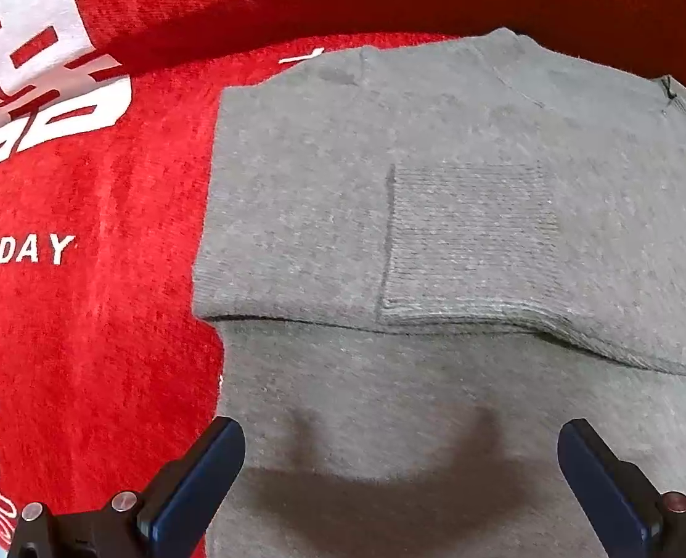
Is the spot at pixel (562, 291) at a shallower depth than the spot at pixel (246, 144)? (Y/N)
Y

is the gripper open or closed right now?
it's open

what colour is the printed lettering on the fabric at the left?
the lettering is white.

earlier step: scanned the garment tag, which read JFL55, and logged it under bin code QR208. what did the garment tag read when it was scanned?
the garment tag read JFL55.

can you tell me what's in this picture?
a partly folded grey knit garment lies on a red fabric with white printing, with two dark gripper fingers reaching in from the bottom.

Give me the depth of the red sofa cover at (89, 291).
about 22.2 cm

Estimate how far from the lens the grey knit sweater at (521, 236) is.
about 15.5 cm

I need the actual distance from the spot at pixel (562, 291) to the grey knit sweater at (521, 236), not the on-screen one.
about 3.1 cm

